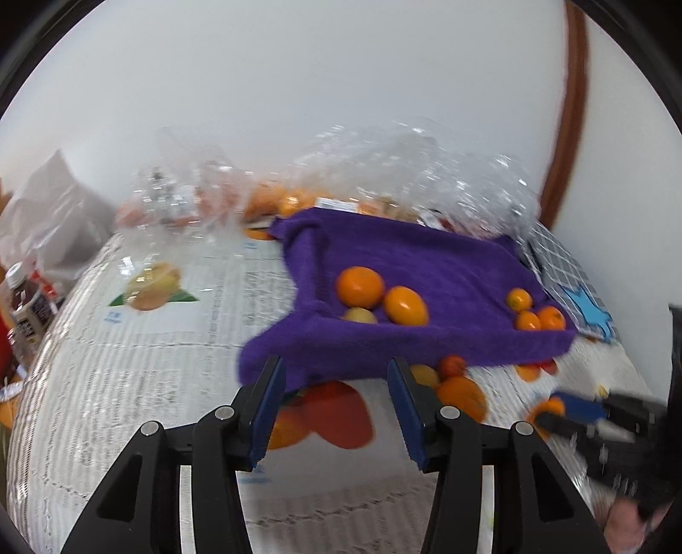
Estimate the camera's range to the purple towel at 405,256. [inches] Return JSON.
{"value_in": 13.2}

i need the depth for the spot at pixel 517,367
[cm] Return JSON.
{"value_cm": 21.0}

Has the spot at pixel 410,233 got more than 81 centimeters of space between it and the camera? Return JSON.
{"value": false}

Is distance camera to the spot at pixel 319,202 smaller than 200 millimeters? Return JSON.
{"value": false}

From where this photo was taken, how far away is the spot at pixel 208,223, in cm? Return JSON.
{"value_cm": 26.2}

